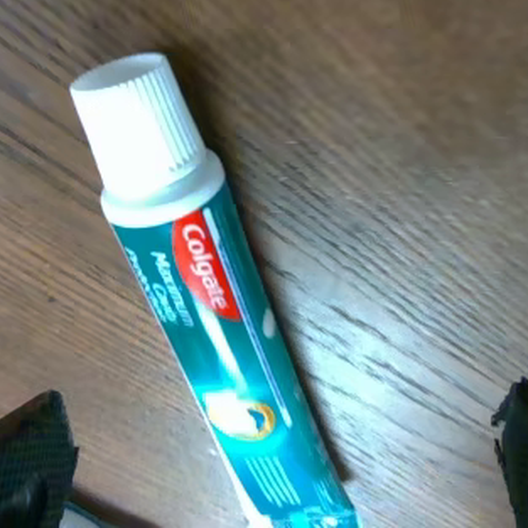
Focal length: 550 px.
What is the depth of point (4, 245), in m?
0.118
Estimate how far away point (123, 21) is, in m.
0.095
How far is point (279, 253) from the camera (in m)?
0.121
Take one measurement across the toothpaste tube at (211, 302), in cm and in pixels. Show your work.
Physical size ≈ 2.0 cm
Edges: (160, 322), (260, 284)
Size in pixels = √((260 - 160)² + (322 - 284)²) = 107 px
